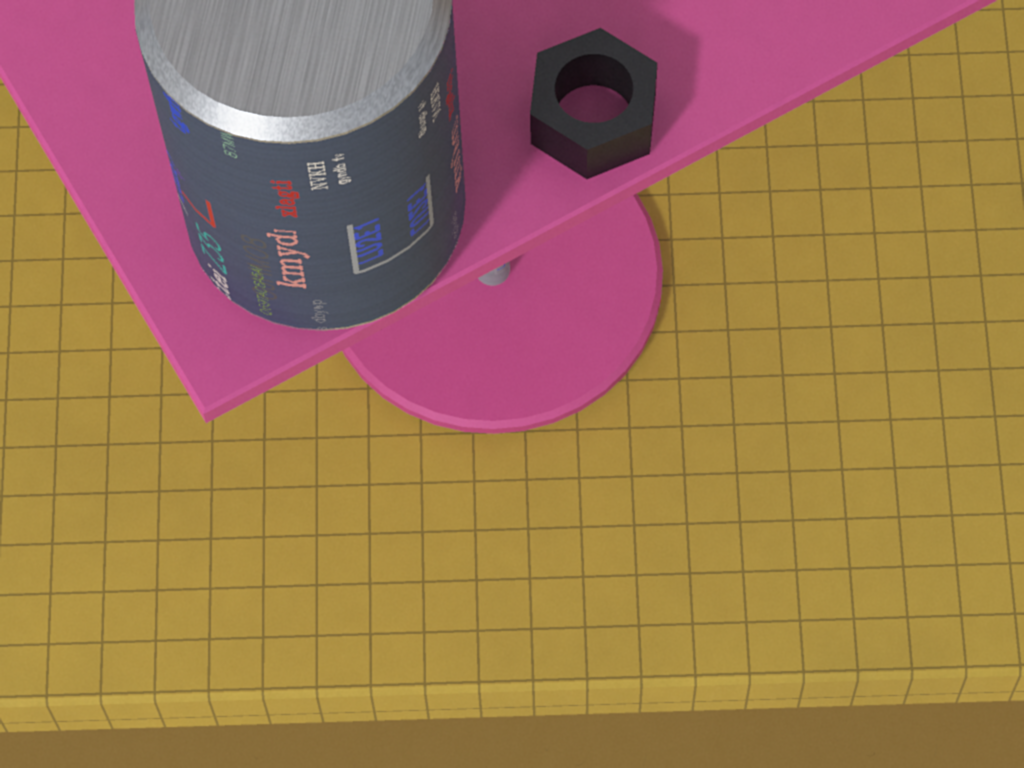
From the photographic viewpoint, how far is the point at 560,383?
98.2cm

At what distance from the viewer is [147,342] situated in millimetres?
1000

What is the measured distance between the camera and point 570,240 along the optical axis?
3.293 feet

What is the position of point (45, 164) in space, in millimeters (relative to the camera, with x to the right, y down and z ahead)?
(-161, -76, 1028)

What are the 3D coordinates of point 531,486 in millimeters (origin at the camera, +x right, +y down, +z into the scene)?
(6, 34, 976)

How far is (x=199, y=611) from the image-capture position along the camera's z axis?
96.1cm

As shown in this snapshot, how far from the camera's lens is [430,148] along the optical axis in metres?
0.717

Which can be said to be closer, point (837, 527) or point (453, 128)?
point (453, 128)

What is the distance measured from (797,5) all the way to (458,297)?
218mm

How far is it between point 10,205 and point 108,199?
9.33 inches

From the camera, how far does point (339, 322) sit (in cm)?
76.9

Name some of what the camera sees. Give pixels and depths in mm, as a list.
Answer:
- nut (593, 68): 797 mm

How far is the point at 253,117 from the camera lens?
678mm

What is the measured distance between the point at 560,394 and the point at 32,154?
20.5 centimetres

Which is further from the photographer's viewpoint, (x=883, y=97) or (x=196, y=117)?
(x=883, y=97)

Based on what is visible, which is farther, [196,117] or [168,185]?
[168,185]

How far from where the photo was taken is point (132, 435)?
98.6 cm
